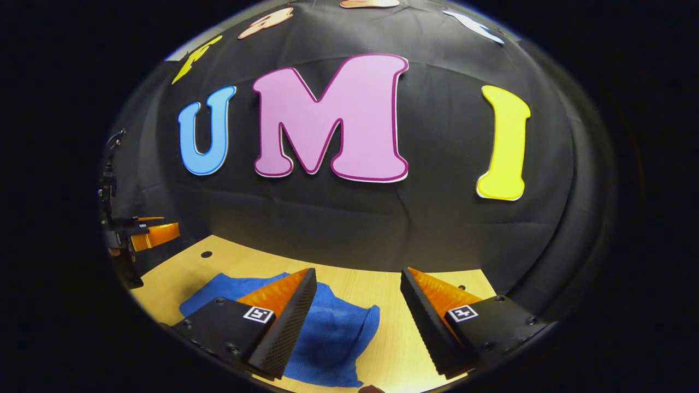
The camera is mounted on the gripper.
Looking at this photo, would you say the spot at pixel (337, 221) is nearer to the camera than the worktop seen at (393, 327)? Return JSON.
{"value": false}
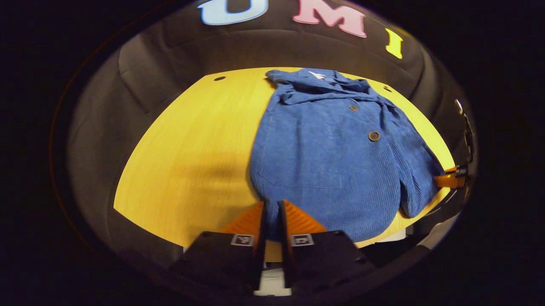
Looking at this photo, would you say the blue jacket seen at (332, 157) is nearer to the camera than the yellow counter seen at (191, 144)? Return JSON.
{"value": true}
